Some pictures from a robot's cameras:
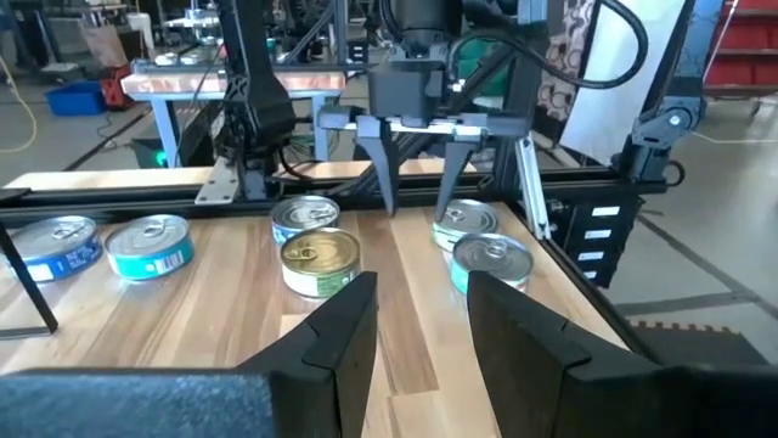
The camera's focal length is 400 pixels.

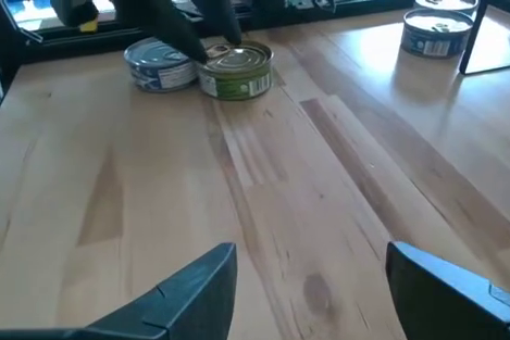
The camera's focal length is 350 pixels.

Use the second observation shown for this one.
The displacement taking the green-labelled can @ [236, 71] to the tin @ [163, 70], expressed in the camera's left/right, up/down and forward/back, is 0.082 m to the left, 0.008 m up and 0.018 m forward.
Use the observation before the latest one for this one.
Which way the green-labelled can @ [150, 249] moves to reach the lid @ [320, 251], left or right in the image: right.
